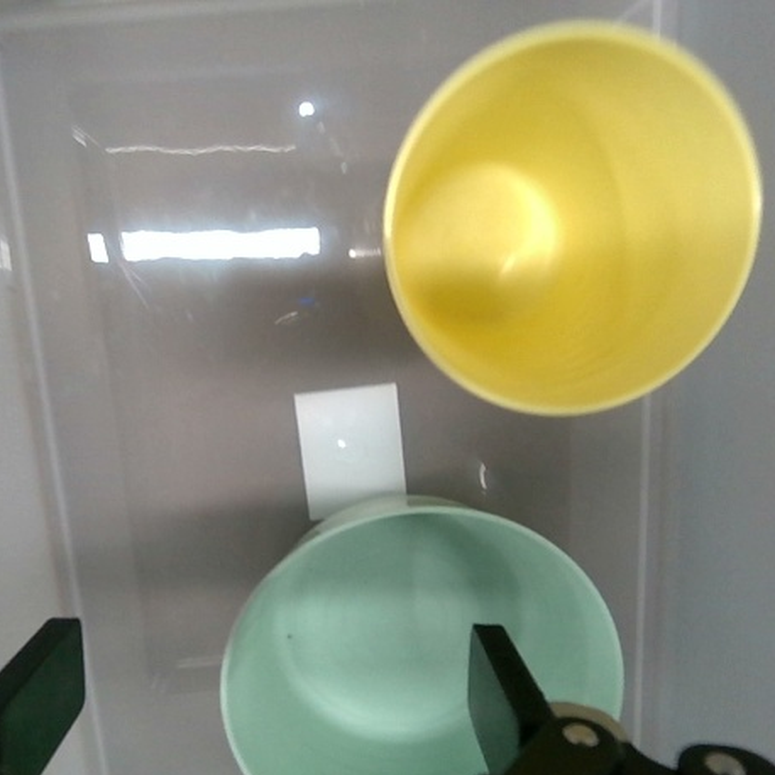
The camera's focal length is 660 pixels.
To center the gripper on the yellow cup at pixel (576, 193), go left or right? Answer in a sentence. Relative to the end effector, the yellow cup at pixel (576, 193) falls on the right.
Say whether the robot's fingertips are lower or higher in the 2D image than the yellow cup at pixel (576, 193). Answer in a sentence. The robot's fingertips are lower in the 2D image.
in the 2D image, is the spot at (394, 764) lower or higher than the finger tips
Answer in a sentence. In the 2D image, the spot at (394, 764) appears lower than the finger tips.
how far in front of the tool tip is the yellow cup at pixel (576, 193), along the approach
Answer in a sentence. The fingertips would come level with the yellow cup at pixel (576, 193) after a forward move of 0.04m.
